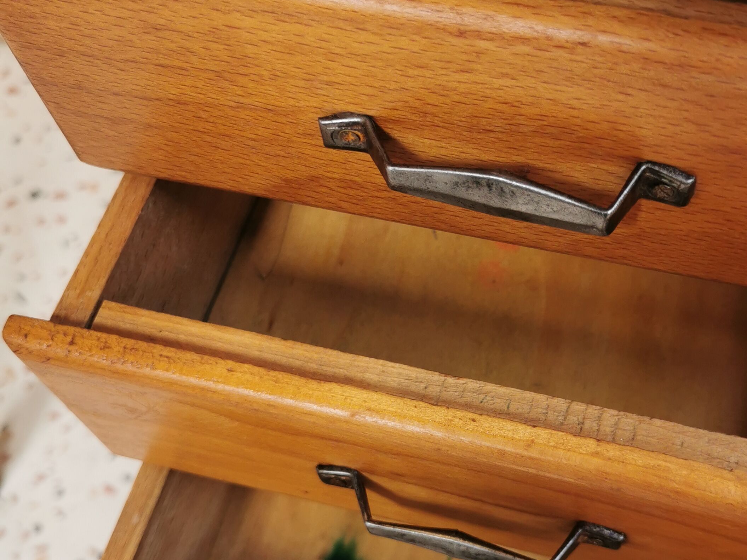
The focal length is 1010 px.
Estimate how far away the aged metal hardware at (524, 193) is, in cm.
33.4
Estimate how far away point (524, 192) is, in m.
0.324
